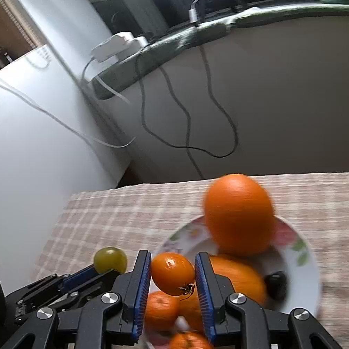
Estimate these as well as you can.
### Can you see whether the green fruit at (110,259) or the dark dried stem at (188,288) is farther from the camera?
The green fruit

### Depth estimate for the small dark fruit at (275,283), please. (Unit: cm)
Approx. 16.1 centimeters

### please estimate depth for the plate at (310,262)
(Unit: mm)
Approx. 155 millimeters

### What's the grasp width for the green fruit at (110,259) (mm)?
Approx. 23 millimeters

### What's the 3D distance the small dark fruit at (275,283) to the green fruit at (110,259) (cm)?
Approx. 15.3 centimeters

